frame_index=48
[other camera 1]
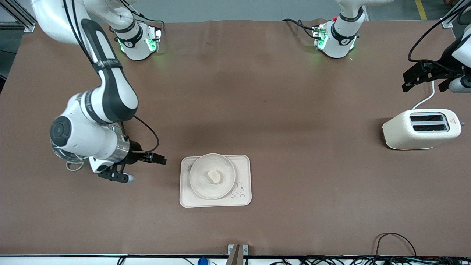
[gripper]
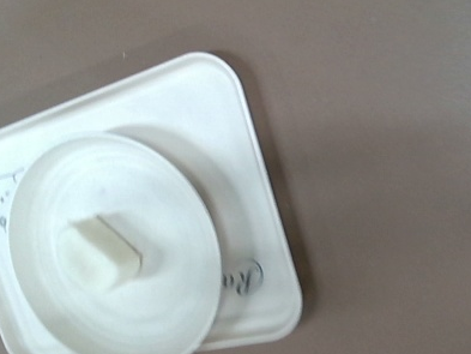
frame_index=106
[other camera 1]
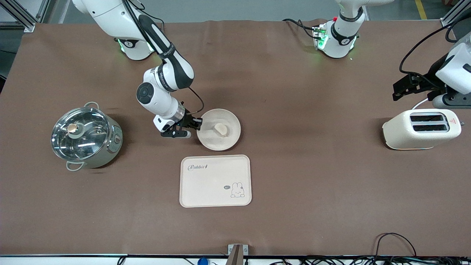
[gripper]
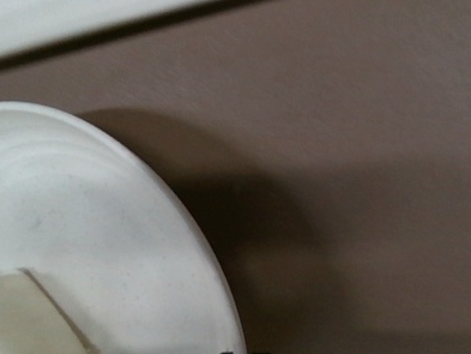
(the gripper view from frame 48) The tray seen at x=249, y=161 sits 13.7in from the camera.
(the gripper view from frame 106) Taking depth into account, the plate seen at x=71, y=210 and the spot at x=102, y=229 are 0.6in apart.
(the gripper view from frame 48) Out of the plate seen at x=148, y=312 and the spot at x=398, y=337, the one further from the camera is the plate seen at x=148, y=312.
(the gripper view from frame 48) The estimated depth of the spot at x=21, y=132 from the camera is 16.7in.
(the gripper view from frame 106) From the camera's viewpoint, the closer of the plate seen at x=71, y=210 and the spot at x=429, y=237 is the spot at x=429, y=237.
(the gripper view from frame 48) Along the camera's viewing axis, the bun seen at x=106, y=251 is 14.3in out.
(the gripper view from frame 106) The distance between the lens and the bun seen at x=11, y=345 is 6.8in.
